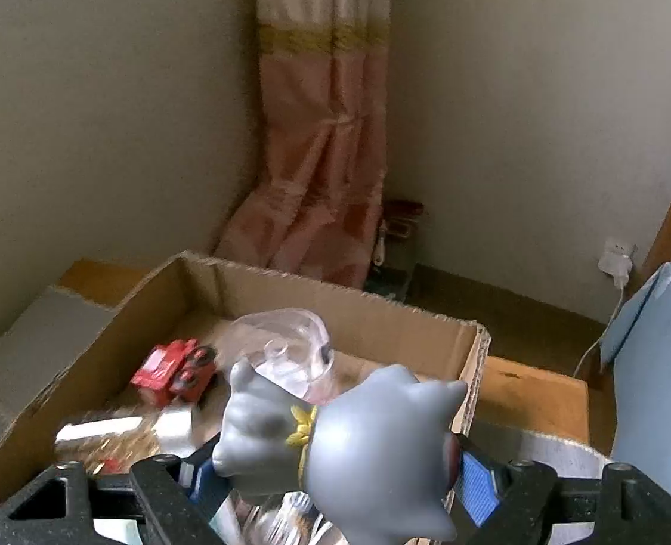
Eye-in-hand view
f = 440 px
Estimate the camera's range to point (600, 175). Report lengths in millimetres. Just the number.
910
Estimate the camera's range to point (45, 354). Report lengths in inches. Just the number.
13.6
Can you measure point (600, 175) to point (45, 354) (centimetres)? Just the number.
110.8
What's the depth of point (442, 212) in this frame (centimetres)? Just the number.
113.6
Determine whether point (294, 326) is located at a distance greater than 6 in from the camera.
Yes
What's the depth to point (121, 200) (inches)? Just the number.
23.1
